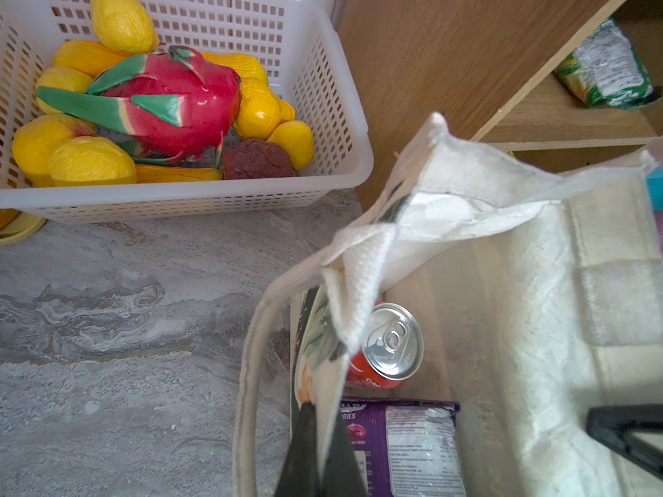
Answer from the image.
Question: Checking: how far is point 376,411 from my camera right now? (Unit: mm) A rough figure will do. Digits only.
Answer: 223

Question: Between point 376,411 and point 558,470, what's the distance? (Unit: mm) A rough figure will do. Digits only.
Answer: 113

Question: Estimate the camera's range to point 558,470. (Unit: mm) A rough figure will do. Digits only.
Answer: 149

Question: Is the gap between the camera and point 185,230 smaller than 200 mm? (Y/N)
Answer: N.

